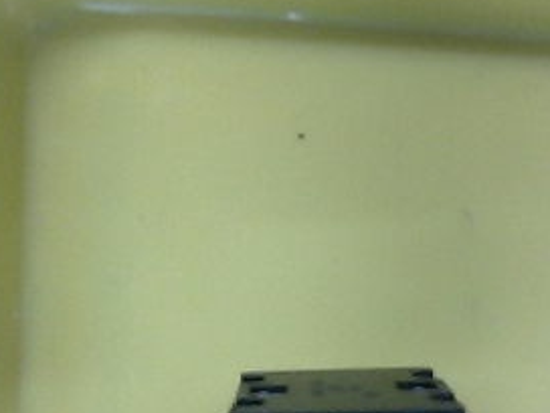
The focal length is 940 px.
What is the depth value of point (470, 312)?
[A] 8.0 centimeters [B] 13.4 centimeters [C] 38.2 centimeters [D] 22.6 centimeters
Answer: D
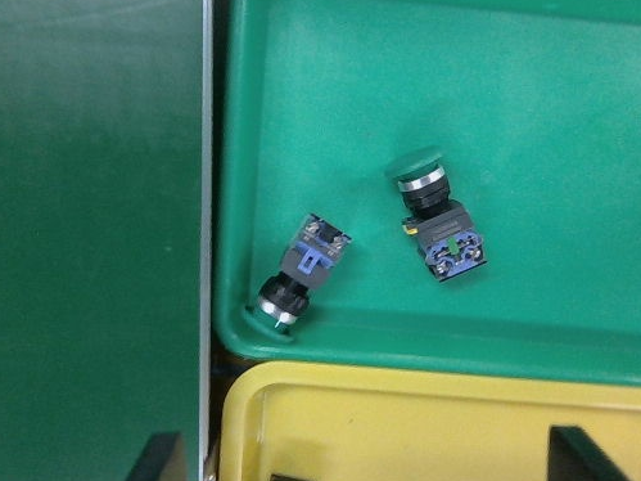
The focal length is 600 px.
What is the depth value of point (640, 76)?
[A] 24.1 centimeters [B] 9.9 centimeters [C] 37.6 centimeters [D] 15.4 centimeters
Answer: C
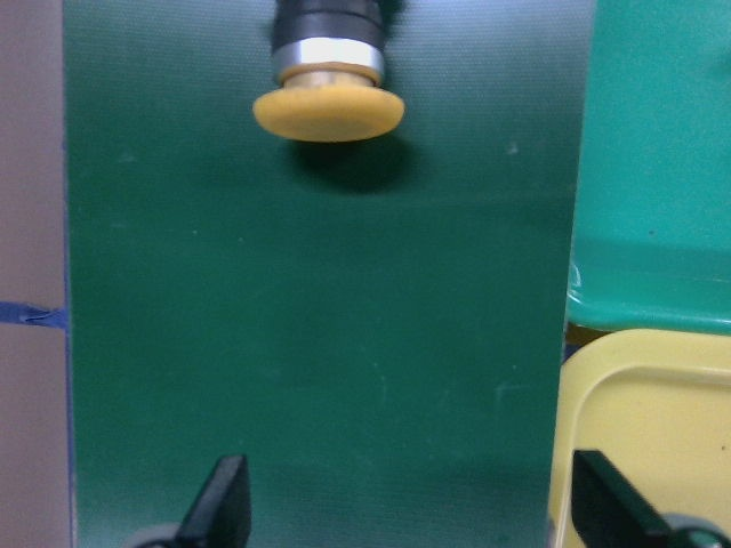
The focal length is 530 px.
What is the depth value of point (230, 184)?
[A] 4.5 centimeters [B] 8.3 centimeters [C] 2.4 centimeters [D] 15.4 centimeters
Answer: D
